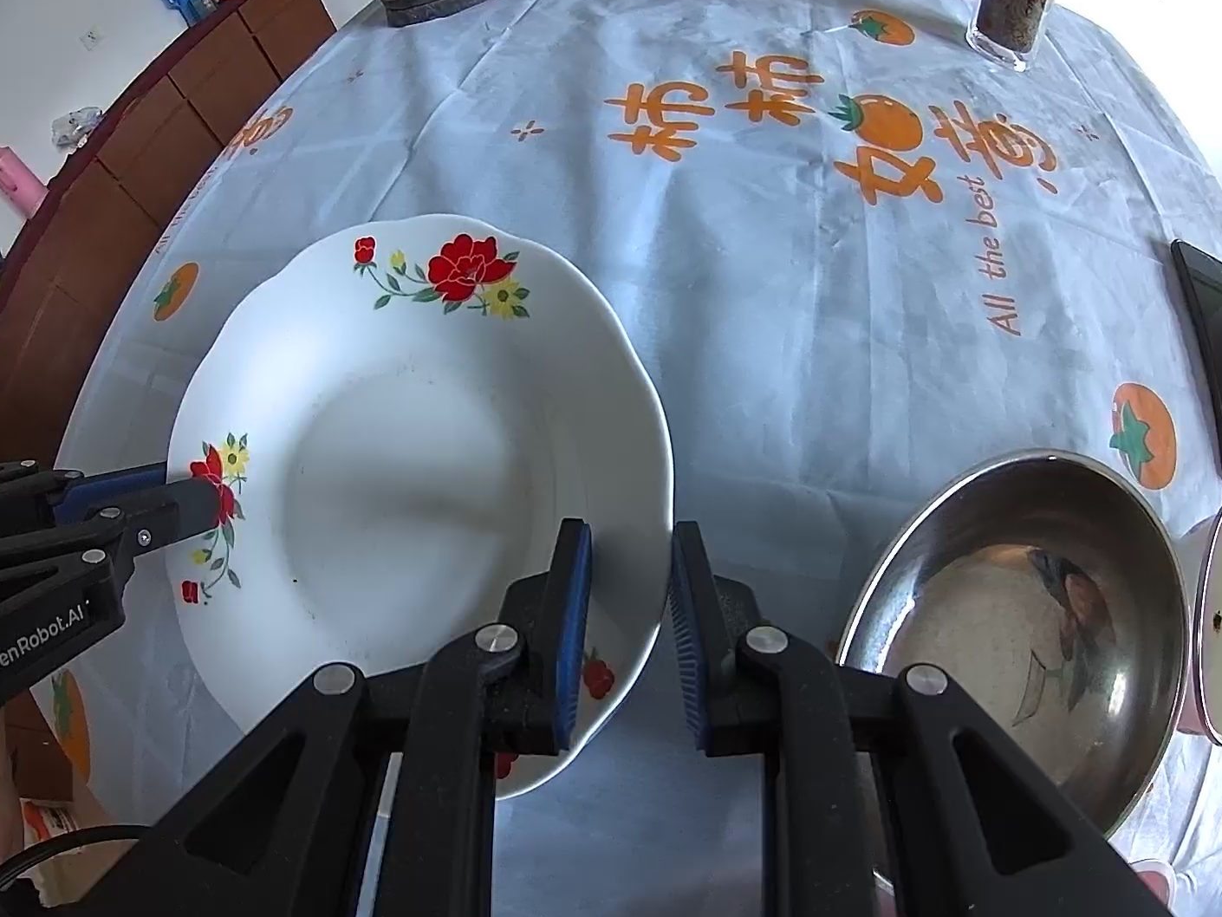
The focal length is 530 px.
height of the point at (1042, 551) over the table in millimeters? 43 millimetres
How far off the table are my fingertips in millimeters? 50 millimetres
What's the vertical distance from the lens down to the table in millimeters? 182 millimetres
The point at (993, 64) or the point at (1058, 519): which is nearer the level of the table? The point at (993, 64)
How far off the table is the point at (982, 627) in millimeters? 27 millimetres
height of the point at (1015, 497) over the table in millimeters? 53 millimetres
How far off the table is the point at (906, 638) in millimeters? 28 millimetres
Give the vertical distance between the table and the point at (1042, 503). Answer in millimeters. 52 millimetres
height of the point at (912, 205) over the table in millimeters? 0 millimetres
